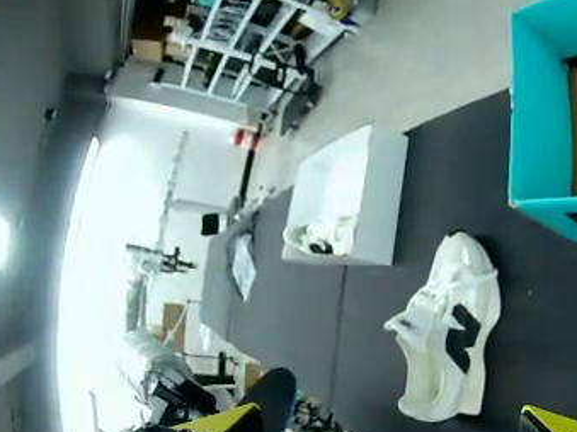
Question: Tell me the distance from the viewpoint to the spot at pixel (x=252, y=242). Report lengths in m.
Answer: 1.728 m.

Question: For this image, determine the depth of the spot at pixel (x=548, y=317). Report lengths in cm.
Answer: Close to 36.1 cm.

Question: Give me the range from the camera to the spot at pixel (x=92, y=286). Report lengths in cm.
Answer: Looks like 434.9 cm.

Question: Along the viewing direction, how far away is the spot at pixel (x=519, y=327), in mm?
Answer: Roughly 399 mm from the viewpoint.

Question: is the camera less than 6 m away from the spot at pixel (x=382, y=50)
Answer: yes

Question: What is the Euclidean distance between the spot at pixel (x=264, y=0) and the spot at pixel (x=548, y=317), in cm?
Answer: The distance is about 478.1 cm.

